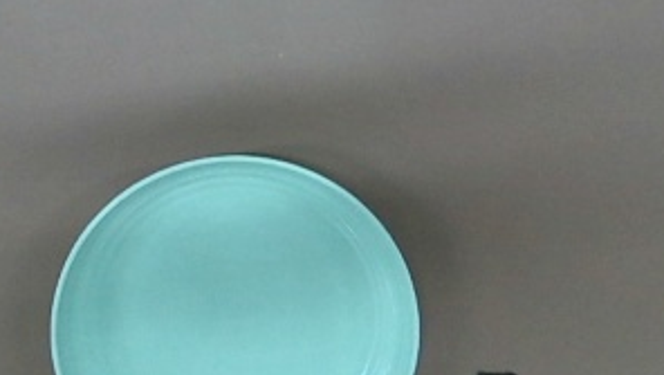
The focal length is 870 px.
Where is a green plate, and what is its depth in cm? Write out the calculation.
Pixel: (234, 306)
Endpoints: (52, 331), (418, 331)
Size in pixels = 418 − 52 = 366 px
Real size ≈ 19.6 cm
Depth = focal length × real size / size in pixels = 870 × 19.6 / 366 = 46.6 cm
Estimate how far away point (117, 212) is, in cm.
46.3
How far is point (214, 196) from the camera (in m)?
0.476
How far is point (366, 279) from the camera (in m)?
0.478
